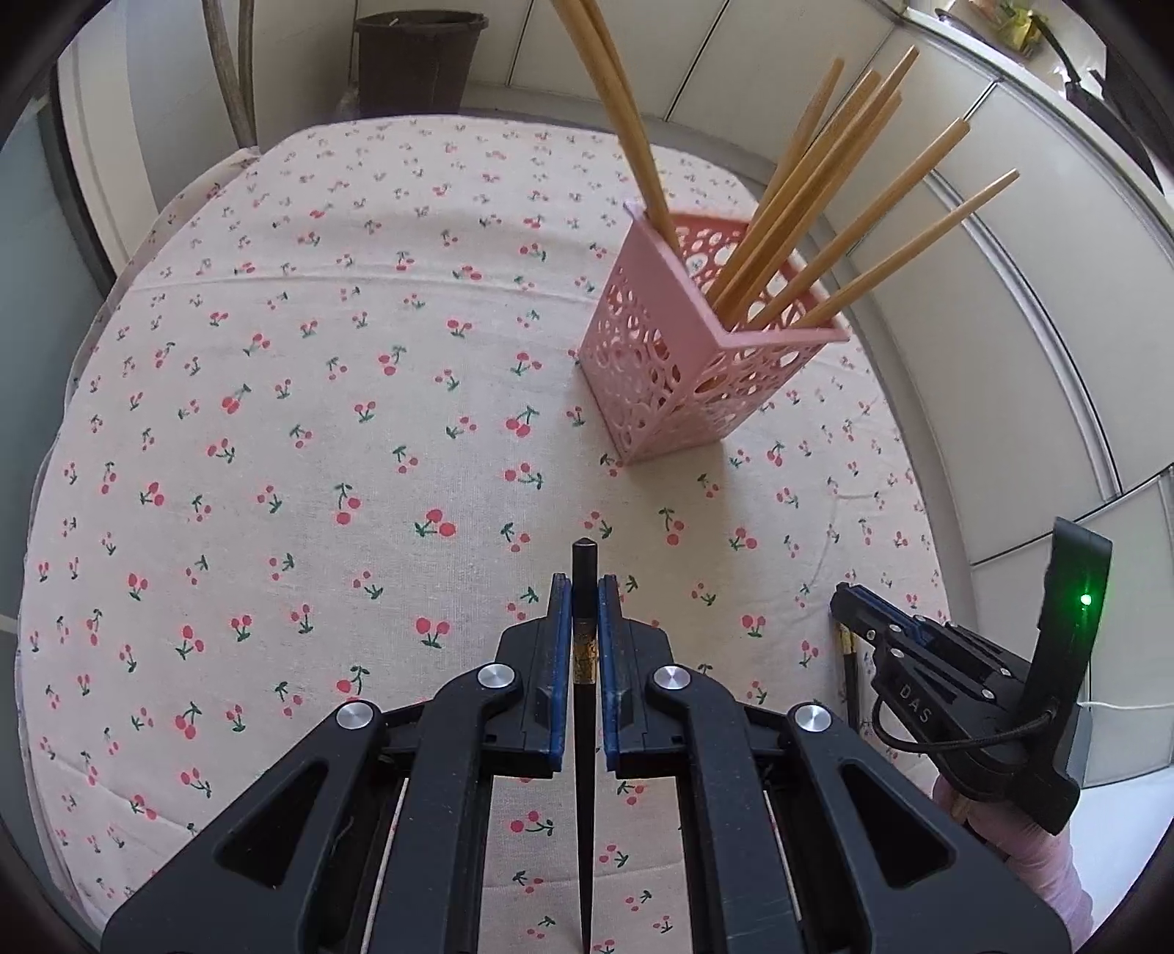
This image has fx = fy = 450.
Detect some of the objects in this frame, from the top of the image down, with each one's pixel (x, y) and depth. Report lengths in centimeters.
1. wooden chopstick: [839, 175]; 13.8 cm
2. wooden chopstick: [795, 180]; 15.0 cm
3. wooden chopstick: [849, 235]; 14.7 cm
4. wooden chopstick: [749, 268]; 17.0 cm
5. wooden chopstick: [850, 293]; 14.6 cm
6. pink plastic basket: [663, 374]; 17.1 cm

